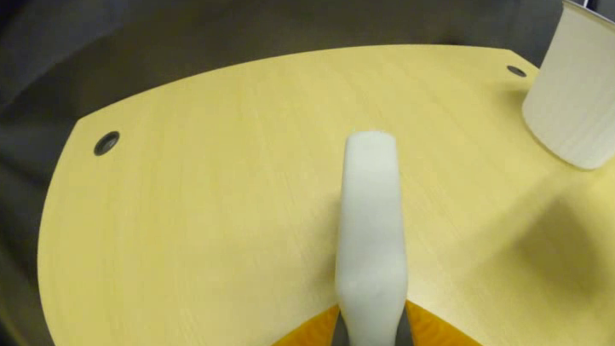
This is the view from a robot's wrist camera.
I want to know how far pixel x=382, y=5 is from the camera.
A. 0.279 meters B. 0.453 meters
B. 0.453 meters
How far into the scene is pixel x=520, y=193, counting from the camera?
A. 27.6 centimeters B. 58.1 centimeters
A. 27.6 centimeters
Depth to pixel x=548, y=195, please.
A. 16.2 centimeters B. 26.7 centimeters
B. 26.7 centimeters
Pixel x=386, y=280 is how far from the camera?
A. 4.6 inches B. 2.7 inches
A. 4.6 inches
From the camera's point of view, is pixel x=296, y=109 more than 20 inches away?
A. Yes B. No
B. No
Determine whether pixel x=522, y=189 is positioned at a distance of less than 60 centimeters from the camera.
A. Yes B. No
A. Yes
